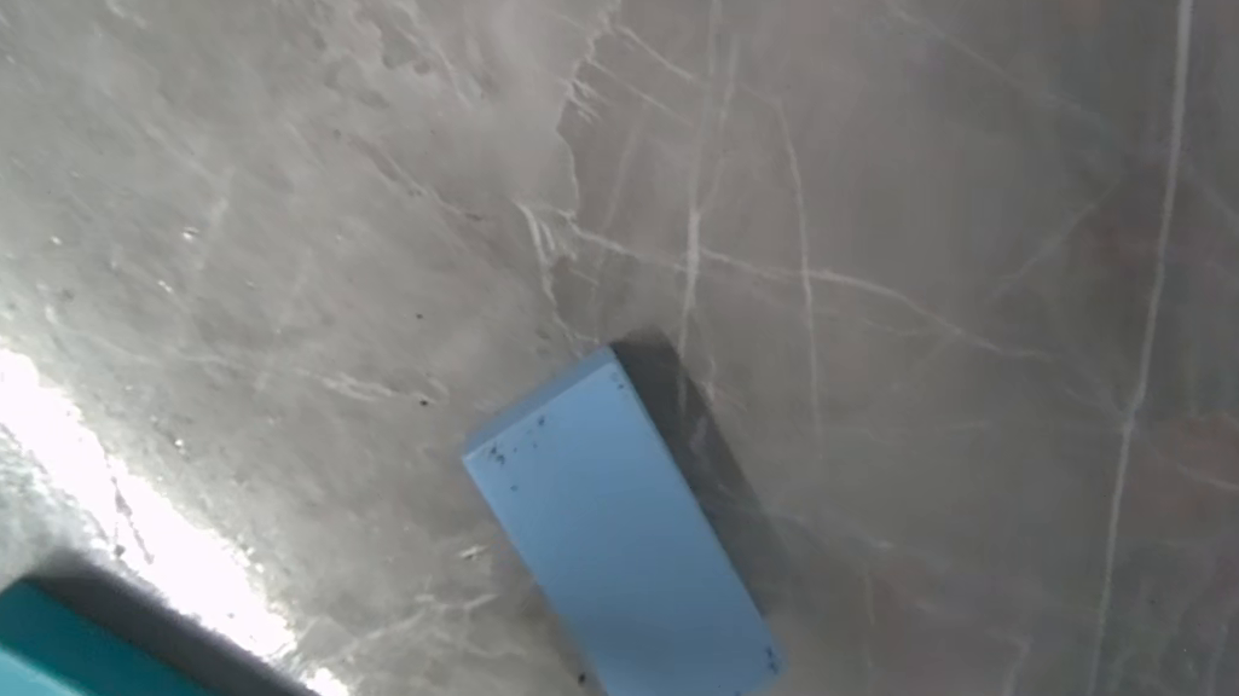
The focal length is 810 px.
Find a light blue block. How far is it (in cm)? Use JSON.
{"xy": [585, 489], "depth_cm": 13.1}
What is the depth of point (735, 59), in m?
0.140
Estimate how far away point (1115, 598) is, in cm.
17.1
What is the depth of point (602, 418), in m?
0.130
